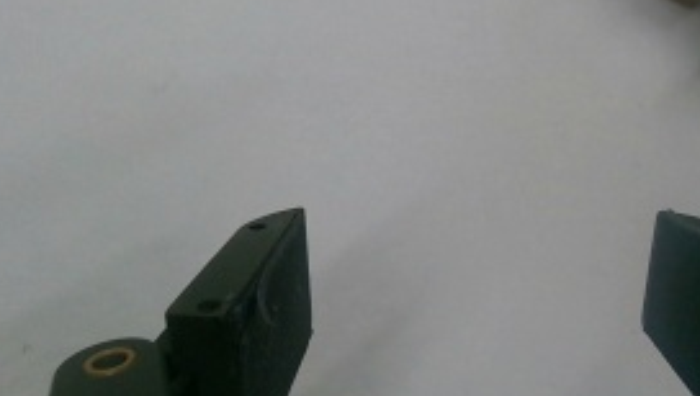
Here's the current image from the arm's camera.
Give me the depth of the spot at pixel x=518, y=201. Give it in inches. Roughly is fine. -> 8 in.
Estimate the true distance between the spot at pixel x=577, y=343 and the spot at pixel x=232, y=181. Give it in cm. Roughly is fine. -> 12 cm.
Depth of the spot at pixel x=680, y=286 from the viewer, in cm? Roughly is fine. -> 9 cm.
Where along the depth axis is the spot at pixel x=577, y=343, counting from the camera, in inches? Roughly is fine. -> 7 in.
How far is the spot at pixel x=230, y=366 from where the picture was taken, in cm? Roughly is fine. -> 7 cm.
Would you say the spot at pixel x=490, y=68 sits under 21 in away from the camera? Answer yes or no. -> Yes.
